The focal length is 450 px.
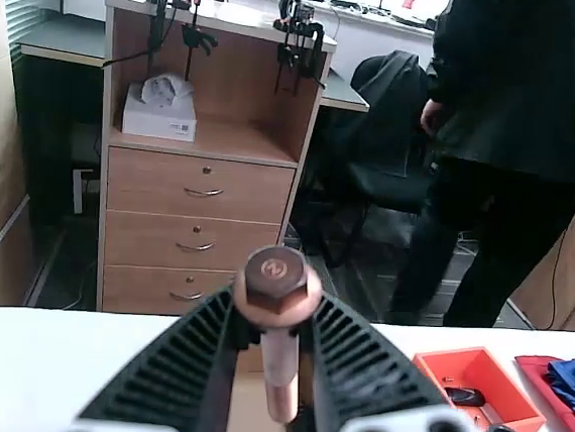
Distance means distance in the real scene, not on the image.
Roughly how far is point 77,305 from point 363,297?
954mm

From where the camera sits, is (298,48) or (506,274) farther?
(506,274)

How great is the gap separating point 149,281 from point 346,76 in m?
1.170

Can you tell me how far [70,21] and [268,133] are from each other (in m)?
0.853

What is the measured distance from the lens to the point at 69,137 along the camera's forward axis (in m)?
1.737

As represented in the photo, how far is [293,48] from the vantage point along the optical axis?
103.1 centimetres

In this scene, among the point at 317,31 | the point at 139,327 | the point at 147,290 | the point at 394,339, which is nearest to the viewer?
the point at 139,327

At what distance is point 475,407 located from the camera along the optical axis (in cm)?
50.2

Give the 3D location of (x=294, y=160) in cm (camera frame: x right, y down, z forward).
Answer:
(1.8, -14.7, 121.4)

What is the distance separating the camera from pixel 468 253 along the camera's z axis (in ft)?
6.909

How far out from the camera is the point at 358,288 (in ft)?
5.613

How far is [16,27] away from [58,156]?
538mm

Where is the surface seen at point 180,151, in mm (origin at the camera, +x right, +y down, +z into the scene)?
(-264, -158, 1125)

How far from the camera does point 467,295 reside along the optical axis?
135.2 centimetres

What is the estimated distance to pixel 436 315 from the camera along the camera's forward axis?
1672 millimetres

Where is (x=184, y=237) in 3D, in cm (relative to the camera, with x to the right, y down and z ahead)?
(-28.2, 5.9, 124.8)

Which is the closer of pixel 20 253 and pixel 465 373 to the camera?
pixel 465 373

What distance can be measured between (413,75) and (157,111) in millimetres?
1080

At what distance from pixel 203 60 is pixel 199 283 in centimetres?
63.1

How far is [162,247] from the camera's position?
49.27 inches

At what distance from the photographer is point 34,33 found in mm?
1377

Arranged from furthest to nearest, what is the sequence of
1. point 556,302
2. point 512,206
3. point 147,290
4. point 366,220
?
point 366,220, point 556,302, point 147,290, point 512,206

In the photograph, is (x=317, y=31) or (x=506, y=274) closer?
(x=317, y=31)
